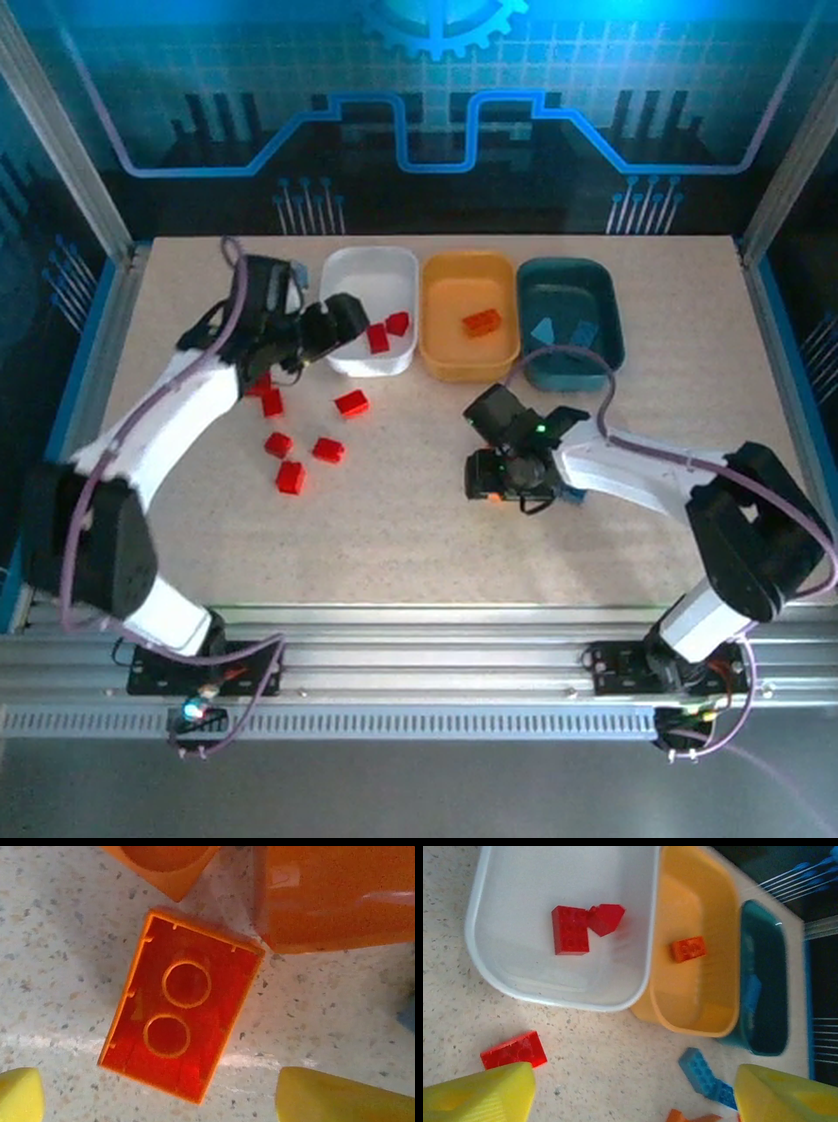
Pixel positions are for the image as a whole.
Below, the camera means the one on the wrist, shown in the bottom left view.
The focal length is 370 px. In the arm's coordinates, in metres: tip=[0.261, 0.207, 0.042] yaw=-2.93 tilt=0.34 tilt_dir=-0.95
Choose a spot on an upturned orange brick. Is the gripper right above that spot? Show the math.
Upturned orange brick: pixel (179, 1004)
Spot straight below the gripper: (164, 1064)
Error right in the image ≈ 0.004 m
Error up in the image ≈ 0.020 m
Image right, in the arm's axes = (cos(yaw), sin(yaw)) = (cos(-2.93), sin(-2.93)) = (-0.978, -0.210)
Image up, in the arm's axes = (-sin(yaw), cos(yaw)) = (0.210, -0.978)
Move = error right · image right + error up · image up = 0.004 · (-0.978, -0.210) + 0.020 · (0.210, -0.978) = (0.000, -0.020) m
New position = tip + move = (0.261, 0.207) + (0.000, -0.020) = (0.261, 0.187) m
Length of the move = √(0.000² + (-0.020)²) = 0.02000 m
Lined up (within 0.02 m)? 0.02000 ≥ 0.02, so no
